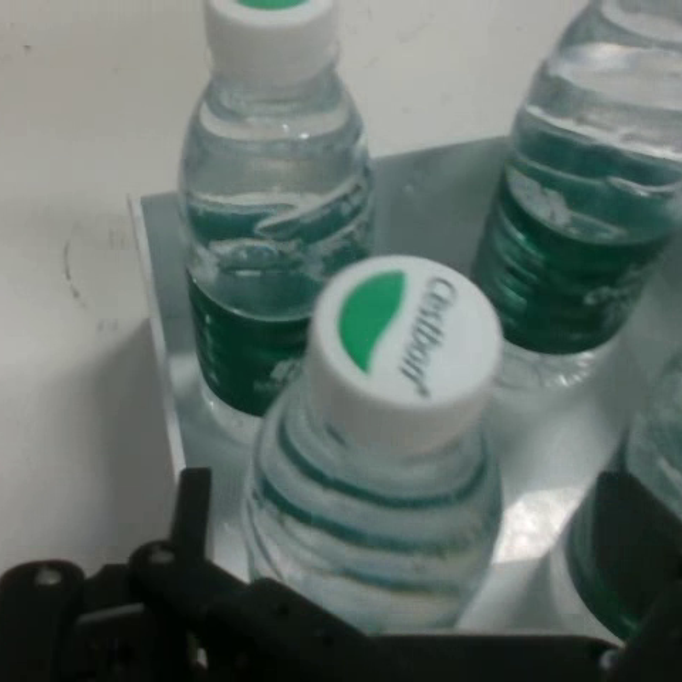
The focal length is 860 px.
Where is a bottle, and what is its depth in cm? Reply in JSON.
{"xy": [372, 503], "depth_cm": 16.5}
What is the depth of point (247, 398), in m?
0.307
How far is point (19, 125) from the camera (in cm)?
46.8
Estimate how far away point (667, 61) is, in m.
0.240
